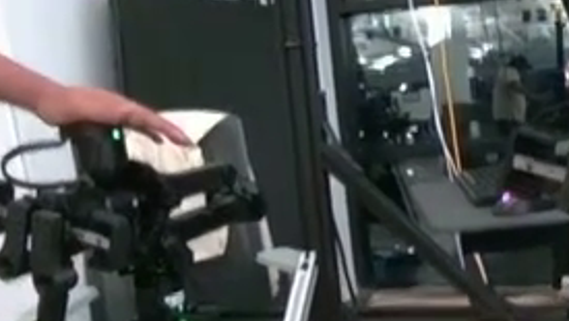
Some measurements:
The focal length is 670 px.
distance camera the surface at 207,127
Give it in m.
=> roughly 2.00 m
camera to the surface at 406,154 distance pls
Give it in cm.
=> roughly 372 cm
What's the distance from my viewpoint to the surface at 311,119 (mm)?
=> roughly 819 mm
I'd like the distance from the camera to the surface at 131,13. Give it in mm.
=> roughly 3275 mm
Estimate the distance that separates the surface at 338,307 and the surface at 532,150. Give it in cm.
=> roughly 35 cm
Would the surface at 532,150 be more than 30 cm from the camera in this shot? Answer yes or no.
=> yes
